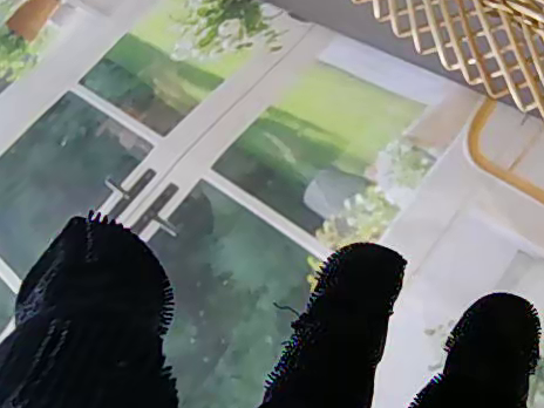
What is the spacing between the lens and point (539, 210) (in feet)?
1.720

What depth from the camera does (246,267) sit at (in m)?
0.633

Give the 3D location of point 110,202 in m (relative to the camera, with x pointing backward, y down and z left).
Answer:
(-0.740, -0.003, 0.170)

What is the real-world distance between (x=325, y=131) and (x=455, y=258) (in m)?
0.200

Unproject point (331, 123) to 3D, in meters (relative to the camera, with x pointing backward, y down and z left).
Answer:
(-0.664, -0.083, -0.063)

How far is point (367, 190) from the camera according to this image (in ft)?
1.993

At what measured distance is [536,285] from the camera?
0.503 meters

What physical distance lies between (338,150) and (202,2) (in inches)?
12.63

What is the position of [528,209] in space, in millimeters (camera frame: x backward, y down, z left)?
(-530, 5, -222)

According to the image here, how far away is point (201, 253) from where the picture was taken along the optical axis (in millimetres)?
661

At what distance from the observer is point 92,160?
0.782m

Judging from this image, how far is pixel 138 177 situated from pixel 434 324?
1.218 ft

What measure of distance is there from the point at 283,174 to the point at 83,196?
9.43 inches

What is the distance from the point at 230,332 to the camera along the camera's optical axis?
61.4cm

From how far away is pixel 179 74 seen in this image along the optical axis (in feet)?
2.596

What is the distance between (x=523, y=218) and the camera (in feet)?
1.731

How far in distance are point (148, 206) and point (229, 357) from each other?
0.197 m

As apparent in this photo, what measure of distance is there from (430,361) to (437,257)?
89mm
